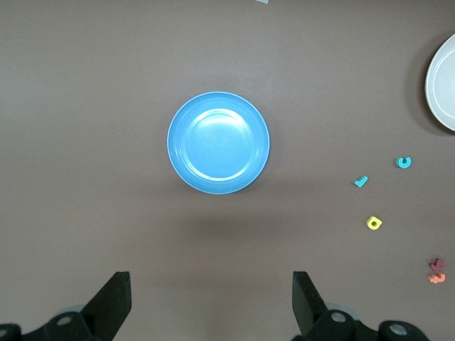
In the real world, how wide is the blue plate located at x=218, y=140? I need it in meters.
around 0.196 m
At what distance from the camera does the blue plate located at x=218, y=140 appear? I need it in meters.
around 0.544 m
